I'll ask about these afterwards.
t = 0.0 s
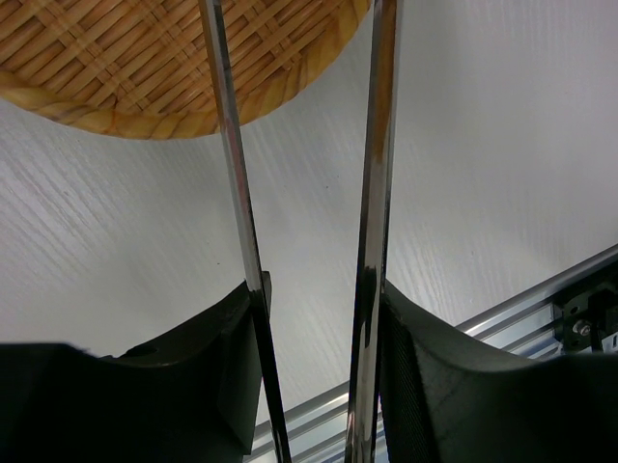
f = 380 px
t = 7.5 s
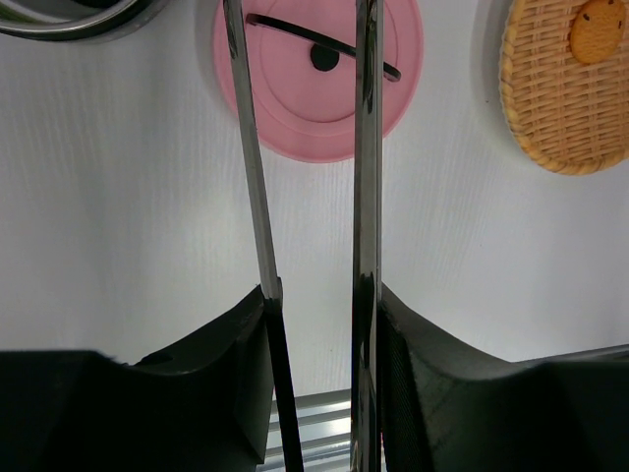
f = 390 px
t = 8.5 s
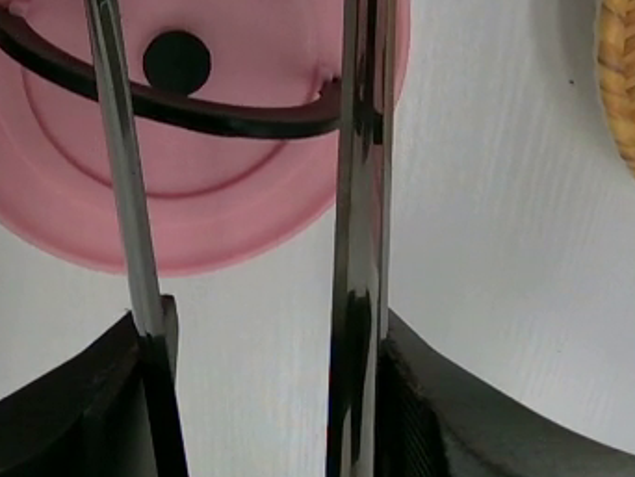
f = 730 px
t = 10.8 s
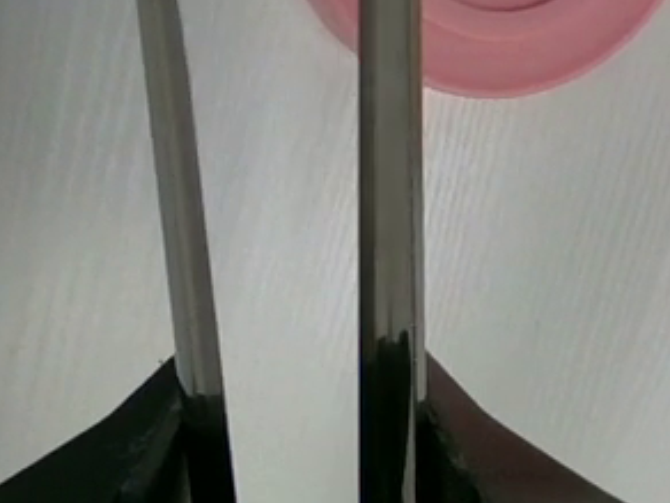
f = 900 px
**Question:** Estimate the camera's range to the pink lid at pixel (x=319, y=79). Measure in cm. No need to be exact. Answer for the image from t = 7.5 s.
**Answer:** Looks like 22 centimeters.

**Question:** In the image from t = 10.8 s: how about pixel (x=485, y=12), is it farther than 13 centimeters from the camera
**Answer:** yes

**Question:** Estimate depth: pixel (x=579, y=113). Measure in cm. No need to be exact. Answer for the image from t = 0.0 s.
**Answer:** Close to 22 centimeters.

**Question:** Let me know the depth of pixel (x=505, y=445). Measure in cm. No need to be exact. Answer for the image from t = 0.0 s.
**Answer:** It's 5 centimeters away.

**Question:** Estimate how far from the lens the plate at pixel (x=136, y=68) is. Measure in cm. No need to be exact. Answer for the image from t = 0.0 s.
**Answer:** It's roughly 14 centimeters from the lens.

